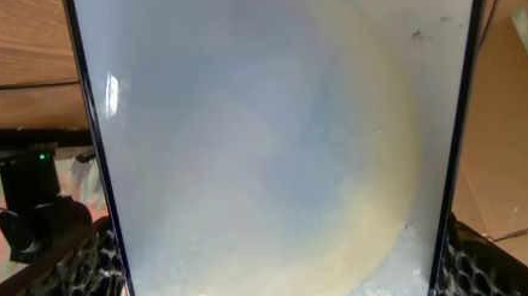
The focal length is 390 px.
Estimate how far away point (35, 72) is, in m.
0.357
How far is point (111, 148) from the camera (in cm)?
7.8
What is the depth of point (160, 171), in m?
0.079
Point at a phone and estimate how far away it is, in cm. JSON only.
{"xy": [274, 0], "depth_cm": 6.9}
